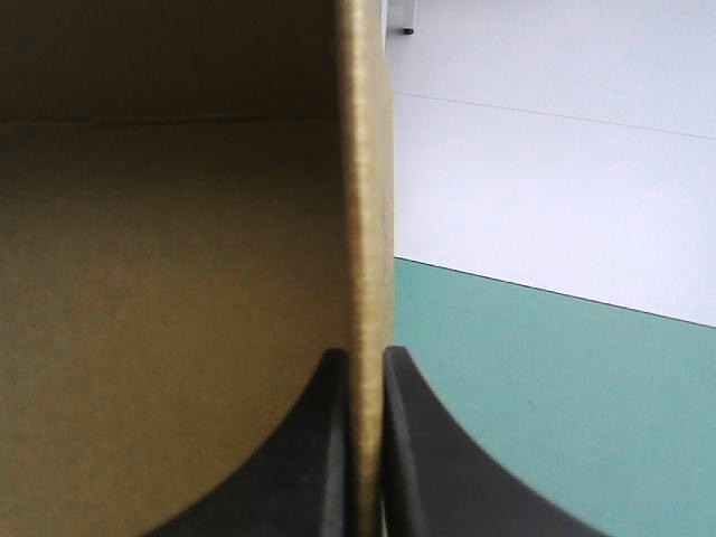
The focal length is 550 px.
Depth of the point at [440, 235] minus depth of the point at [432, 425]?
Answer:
Approx. 23.3 inches
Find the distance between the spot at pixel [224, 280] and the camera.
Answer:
Approx. 7.6 inches
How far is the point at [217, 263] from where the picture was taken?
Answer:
Approx. 7.6 inches
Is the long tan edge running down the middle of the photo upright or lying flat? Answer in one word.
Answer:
Upright
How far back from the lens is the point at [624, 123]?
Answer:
Approx. 33.8 inches
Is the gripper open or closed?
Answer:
The dark fingertips at the bottom look nearly or fully closed, but the tan edge in front of them makes it hard to be sure.
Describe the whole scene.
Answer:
A brown, panel-like surface fills the left side of the view, ending in a blurry, lighter tan edge that runs from top to bottom. To the right are a plain white surface and a green surface below it. Dark, pointed gripper fingers reach up from the bottom of the photo.
